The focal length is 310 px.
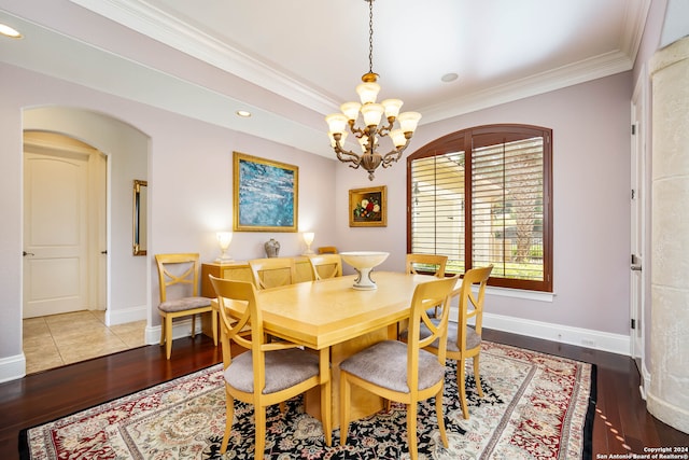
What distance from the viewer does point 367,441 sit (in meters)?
1.74

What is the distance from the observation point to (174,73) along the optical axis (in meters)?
2.60

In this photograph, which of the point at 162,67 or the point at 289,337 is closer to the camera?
the point at 289,337

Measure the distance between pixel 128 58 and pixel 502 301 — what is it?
4.36 m

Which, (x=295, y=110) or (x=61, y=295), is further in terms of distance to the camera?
(x=61, y=295)

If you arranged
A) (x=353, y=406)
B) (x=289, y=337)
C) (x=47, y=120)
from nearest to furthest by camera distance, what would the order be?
(x=289, y=337) < (x=353, y=406) < (x=47, y=120)

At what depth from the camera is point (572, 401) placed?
84.4 inches

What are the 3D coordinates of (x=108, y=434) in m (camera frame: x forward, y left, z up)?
(1.83, 1.40, -1.21)

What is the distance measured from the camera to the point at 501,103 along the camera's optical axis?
3.67 meters

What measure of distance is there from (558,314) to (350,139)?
11.4ft

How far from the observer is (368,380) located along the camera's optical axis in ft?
5.28

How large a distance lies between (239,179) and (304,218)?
4.10ft

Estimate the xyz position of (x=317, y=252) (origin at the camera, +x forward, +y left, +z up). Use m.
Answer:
(5.16, 0.46, -0.38)

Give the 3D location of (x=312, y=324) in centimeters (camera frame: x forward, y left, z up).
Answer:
(143, 15, -44)

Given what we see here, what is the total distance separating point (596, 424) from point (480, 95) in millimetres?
3368

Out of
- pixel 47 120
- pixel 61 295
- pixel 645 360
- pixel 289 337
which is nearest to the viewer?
pixel 289 337

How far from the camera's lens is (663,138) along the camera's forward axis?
1953 mm

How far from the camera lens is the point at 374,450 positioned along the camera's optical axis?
1666 millimetres

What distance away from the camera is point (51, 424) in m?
1.90

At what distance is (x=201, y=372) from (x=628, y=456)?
2.93 metres

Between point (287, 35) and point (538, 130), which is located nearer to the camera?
point (287, 35)

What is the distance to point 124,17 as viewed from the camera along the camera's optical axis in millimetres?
2273

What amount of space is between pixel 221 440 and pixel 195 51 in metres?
2.98
